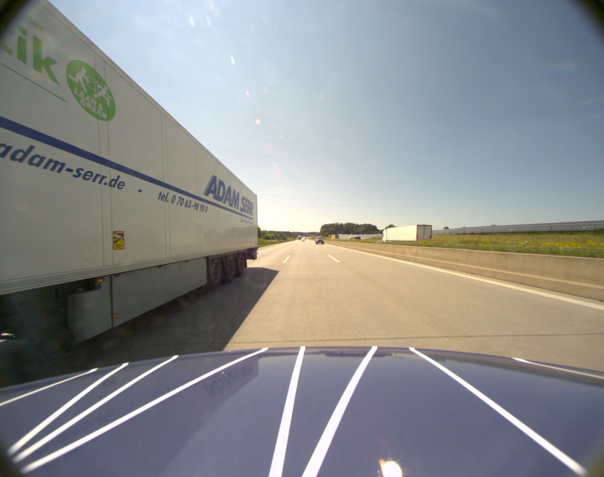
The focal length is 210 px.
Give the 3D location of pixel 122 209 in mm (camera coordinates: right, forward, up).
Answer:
(-2553, 2994, 441)

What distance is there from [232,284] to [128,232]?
17.0ft

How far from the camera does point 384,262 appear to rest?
43.7 ft

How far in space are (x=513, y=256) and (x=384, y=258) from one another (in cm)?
881

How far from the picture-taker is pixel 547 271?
5650 millimetres

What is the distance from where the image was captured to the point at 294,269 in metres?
11.1

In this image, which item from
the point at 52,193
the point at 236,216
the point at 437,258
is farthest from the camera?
the point at 437,258

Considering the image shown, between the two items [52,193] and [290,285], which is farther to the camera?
[290,285]

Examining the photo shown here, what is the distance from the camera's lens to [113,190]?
2869 millimetres

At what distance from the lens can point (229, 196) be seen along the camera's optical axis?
7.43 meters

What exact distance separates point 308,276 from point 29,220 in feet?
25.9

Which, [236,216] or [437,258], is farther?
[437,258]

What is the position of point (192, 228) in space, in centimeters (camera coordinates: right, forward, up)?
(-254, 487, 29)

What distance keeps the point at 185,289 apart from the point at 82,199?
8.82 ft

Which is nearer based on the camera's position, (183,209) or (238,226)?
(183,209)

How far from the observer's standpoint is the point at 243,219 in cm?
912

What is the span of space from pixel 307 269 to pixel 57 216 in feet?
31.6

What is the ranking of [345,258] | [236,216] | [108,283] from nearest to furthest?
[108,283]
[236,216]
[345,258]

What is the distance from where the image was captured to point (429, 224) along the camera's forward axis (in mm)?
34919

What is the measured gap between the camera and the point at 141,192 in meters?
3.36

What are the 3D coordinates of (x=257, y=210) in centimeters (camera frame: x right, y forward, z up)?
(-259, 1194, 170)

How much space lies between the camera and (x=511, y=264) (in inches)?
261

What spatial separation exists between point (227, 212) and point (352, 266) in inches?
292
